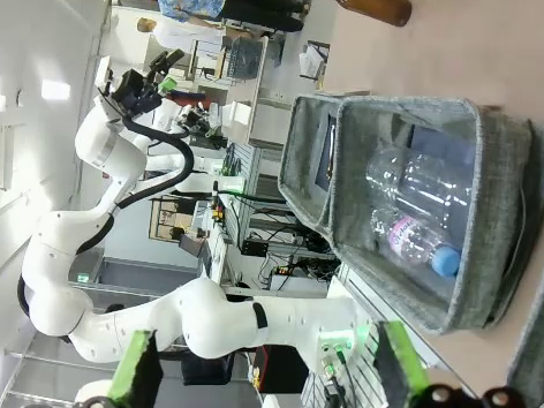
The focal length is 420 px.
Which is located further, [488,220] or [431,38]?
[431,38]

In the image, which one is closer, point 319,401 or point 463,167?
point 463,167

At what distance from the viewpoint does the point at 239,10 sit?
4055mm

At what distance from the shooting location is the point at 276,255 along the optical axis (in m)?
2.52

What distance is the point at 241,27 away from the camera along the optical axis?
14.655ft

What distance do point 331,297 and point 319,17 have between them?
3.33 meters

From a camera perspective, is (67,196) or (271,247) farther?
(67,196)

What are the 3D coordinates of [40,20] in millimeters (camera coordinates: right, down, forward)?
(-2142, -1736, 3187)

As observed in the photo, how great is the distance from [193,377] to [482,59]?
2.94m

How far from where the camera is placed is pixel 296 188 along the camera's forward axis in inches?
36.43

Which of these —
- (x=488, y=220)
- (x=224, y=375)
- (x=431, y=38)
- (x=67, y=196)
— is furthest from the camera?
(x=67, y=196)

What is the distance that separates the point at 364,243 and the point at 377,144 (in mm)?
148

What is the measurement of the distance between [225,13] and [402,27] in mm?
3884

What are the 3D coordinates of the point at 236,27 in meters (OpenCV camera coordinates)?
(-0.390, -2.020, 4.425)

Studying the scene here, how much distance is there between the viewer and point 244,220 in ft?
7.62

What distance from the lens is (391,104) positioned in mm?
452

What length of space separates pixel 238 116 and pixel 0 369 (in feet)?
10.30

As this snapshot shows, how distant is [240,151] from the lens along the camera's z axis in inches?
99.76

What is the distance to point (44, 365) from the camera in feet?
11.07

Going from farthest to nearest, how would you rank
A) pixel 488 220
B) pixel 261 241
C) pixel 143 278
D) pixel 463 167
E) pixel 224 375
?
pixel 143 278 > pixel 224 375 > pixel 261 241 > pixel 463 167 > pixel 488 220

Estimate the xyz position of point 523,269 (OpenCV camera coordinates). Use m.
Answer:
(0.249, 0.063, 0.354)

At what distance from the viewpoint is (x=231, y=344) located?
2.734 ft

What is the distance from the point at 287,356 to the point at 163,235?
1602 millimetres
